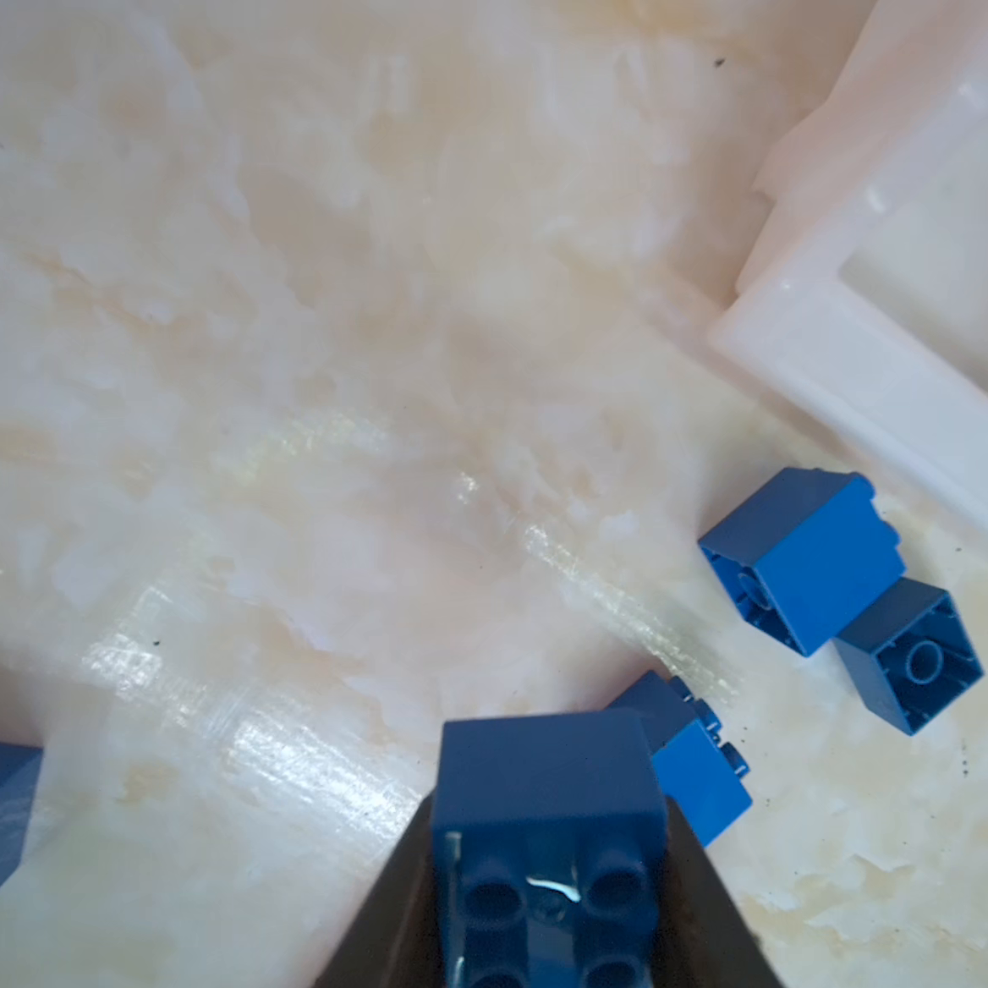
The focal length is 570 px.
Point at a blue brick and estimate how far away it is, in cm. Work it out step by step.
Location: (905, 650)
Edges: (861, 694), (957, 615)
Apparent size = √((957 − 861)² + (694 − 615)²) = 124 px
True size ≈ 3.7 cm
Distance = focal length × true size ÷ apparent size = 570 × 3.7 ÷ 124 = 17.0 cm
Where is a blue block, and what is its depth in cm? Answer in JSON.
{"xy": [804, 558], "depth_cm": 15.1}
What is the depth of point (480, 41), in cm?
15.0
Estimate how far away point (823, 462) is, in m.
0.184
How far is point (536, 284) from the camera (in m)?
0.159
